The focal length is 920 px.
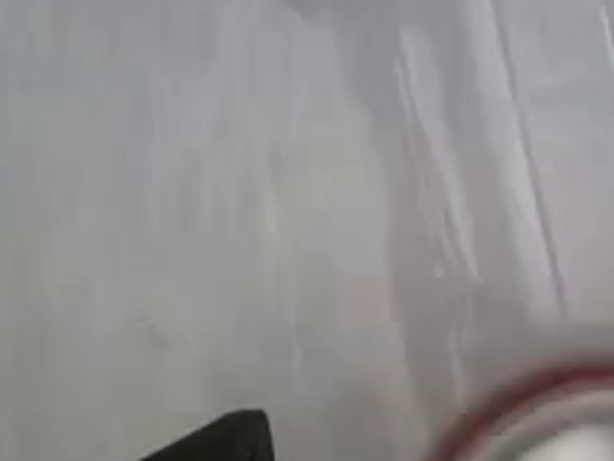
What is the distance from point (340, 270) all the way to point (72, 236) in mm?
78

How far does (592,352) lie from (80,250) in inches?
5.72

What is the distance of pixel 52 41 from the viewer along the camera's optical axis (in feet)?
0.945

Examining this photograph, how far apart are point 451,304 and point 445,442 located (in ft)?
0.120

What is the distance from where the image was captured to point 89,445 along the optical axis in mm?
269

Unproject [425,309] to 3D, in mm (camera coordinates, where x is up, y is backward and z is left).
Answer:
(-21, -245, -32)

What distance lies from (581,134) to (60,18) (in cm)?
15.3

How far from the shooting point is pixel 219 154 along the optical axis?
26.8 cm

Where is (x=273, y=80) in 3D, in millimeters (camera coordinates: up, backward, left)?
(41, -266, 8)

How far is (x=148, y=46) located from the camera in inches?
10.98

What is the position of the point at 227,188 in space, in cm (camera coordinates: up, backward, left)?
(1.1, -26.6, 2.0)

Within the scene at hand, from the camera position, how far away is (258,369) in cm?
25.7

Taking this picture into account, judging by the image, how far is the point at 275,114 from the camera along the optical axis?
264 millimetres

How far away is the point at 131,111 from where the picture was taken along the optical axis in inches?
10.94

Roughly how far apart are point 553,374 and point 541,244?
0.034 meters

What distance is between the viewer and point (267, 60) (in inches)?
10.52

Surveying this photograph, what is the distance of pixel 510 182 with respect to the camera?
242 millimetres
